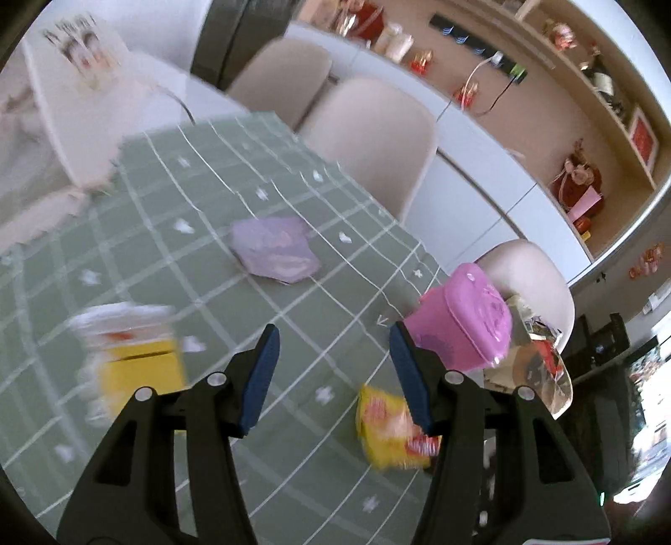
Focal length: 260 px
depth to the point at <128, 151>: 8.8 in
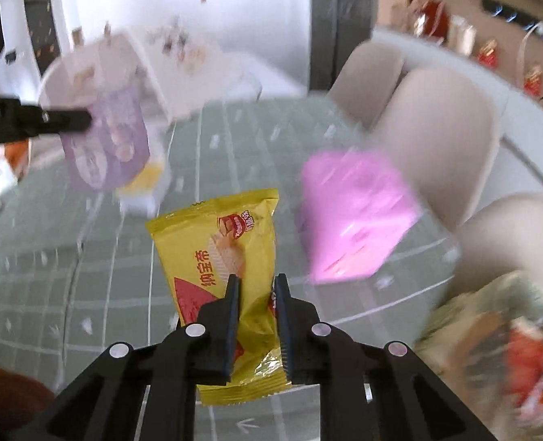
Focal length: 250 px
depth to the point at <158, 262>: 9.5 in
